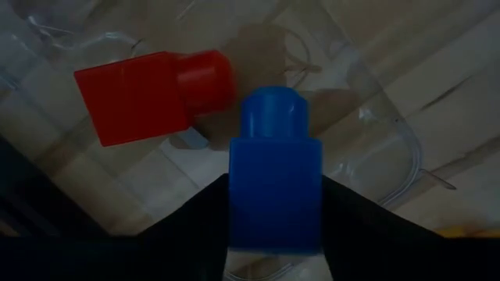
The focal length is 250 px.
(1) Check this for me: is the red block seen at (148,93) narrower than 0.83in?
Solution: No
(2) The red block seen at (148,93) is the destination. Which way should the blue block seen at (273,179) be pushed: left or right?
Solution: Left
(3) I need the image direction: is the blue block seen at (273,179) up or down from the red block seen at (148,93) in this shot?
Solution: Down
